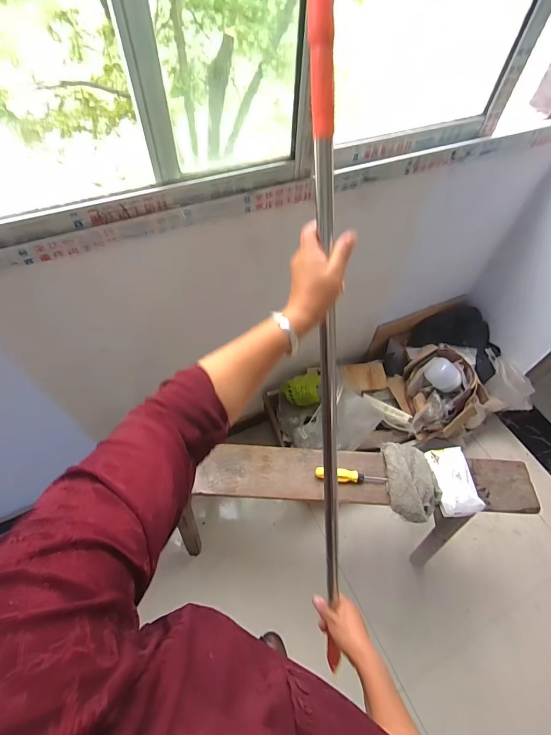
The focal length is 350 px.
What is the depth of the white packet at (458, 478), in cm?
83.8
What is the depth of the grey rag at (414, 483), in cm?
89.6
